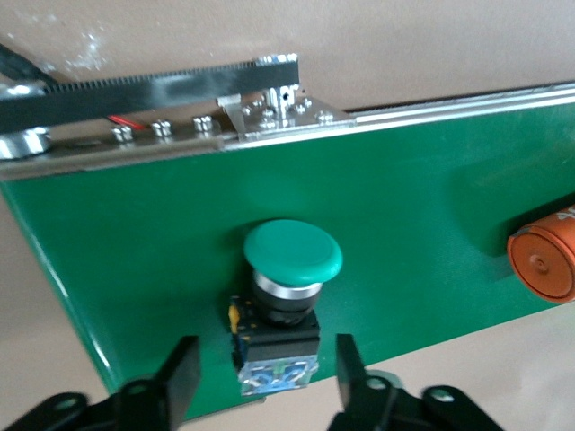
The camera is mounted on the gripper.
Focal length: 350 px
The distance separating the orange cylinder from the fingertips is 0.150 m.
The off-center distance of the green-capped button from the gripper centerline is 0.011 m to the right.
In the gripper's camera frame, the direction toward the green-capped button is up.
